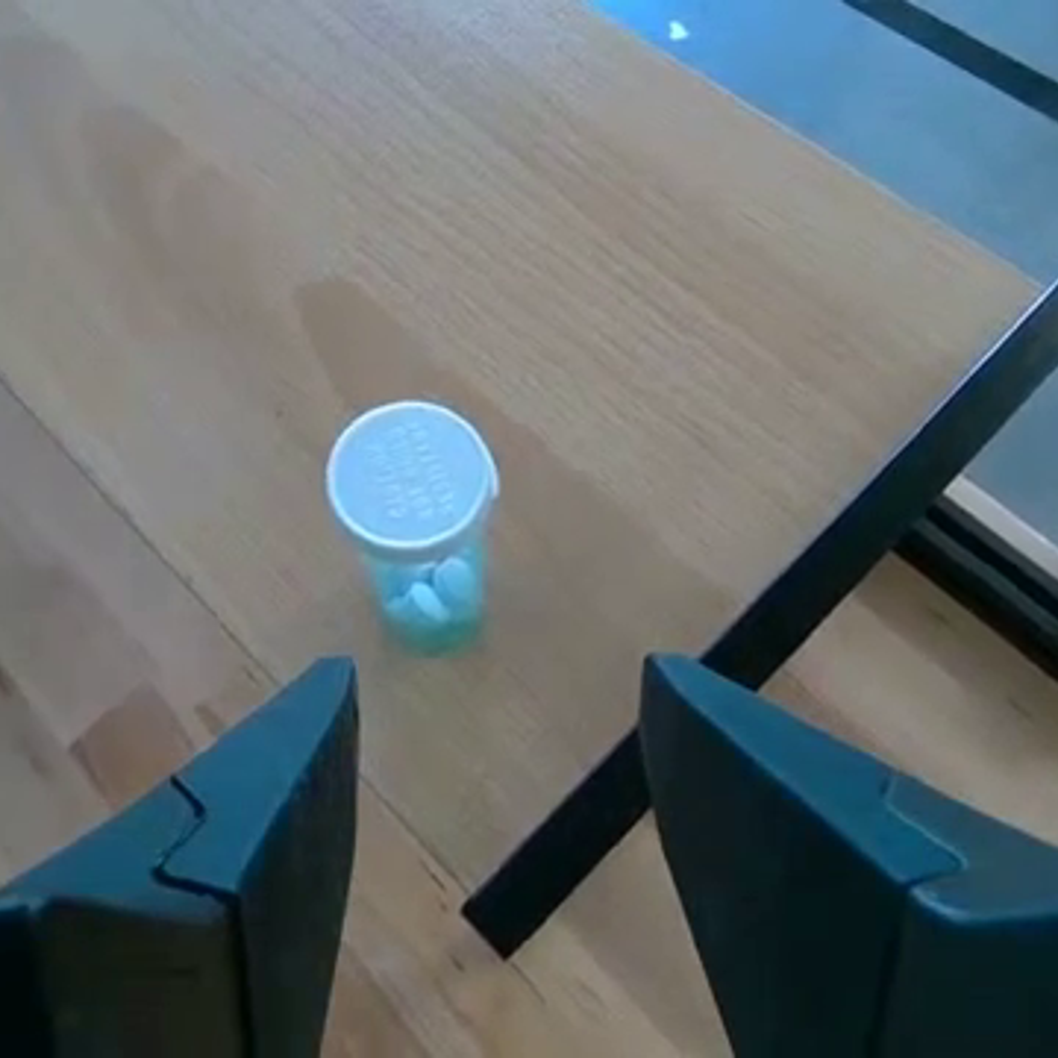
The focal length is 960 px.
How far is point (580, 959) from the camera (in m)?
0.314
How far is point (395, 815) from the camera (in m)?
0.192
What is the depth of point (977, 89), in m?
1.489
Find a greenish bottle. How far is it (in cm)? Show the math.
Location: (412, 530)
Edges: (339, 526), (486, 526)
Size in pixels = 486 - 339 = 147 px
True size ~ 2.3 cm
Depth = focal length * true size / size in pixels = 960 * 2.3 / 147 = 15.0 cm
